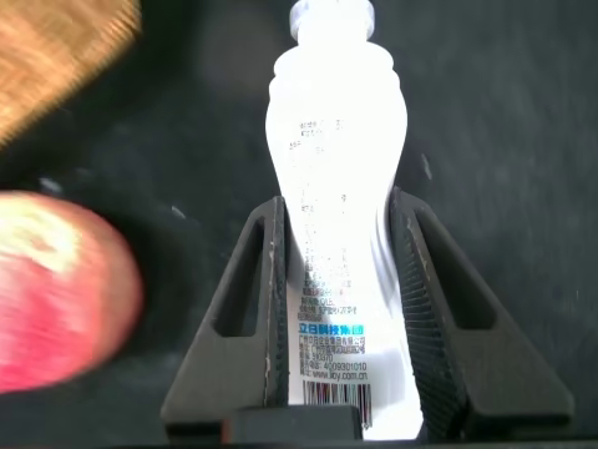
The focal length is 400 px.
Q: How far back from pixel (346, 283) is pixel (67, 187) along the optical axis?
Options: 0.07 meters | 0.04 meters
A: 0.07 meters
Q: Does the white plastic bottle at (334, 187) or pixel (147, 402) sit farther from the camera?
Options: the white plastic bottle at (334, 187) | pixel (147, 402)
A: pixel (147, 402)
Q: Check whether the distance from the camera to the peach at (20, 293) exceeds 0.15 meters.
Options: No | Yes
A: No
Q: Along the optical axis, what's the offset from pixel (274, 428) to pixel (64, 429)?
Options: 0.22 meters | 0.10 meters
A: 0.10 meters
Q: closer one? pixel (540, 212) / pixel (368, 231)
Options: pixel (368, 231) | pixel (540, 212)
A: pixel (368, 231)
